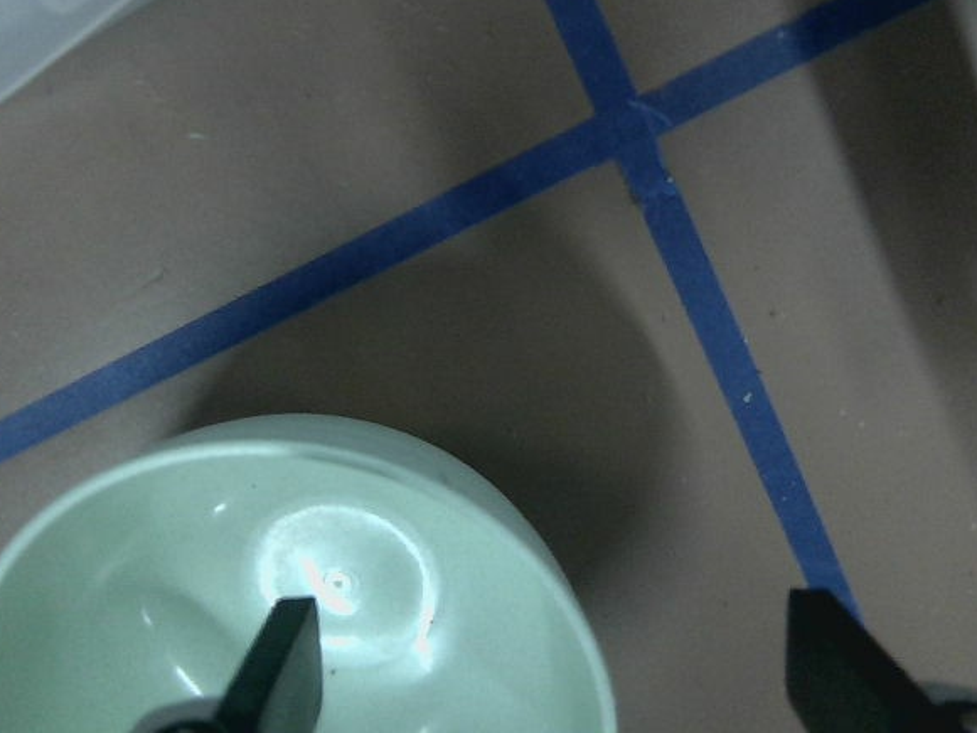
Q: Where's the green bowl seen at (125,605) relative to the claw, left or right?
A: Left
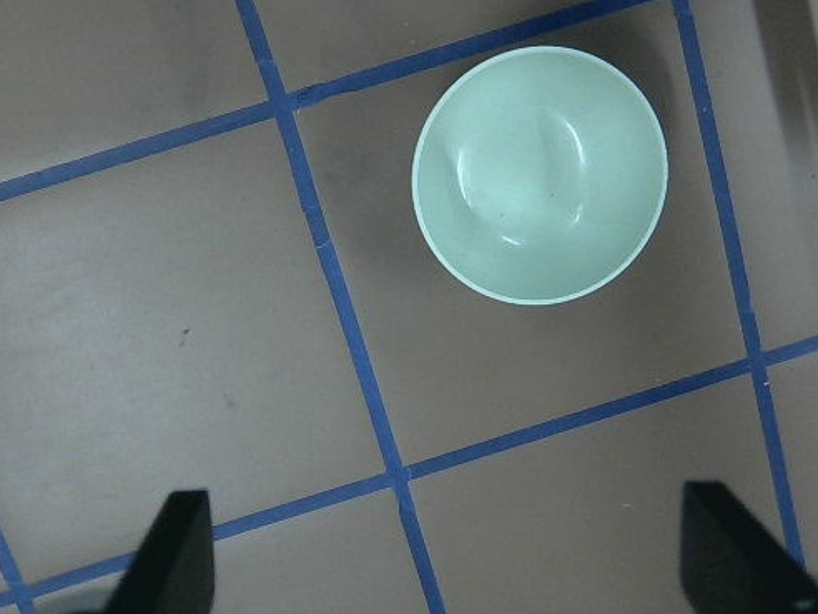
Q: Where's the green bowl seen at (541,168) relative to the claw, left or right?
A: Right
